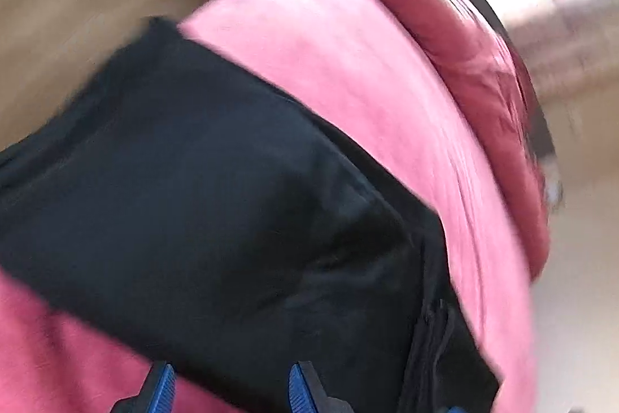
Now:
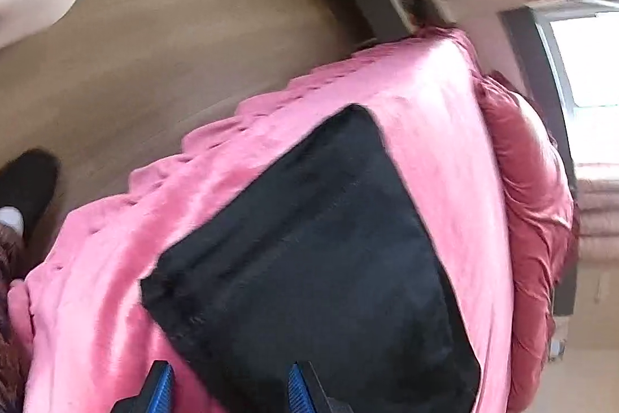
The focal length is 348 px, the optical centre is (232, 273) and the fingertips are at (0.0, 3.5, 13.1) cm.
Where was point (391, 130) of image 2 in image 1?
[214, 22]
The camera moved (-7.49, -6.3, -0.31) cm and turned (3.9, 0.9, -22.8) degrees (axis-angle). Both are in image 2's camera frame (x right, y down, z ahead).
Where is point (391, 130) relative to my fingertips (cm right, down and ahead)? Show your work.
In image 1: (214, 22)
Lens distortion: too large to triangulate
Estimated depth ~ 27.4 cm
Right of the camera ~ 14.5 cm
Down from the camera ~ -13.0 cm
Offset = (right, down, depth) - fingertips = (14.5, -13.0, 27.4) - (0.0, 3.5, 13.1) = (14.5, -16.5, 14.3) cm
If I closed now, would that point be between the fingertips? no
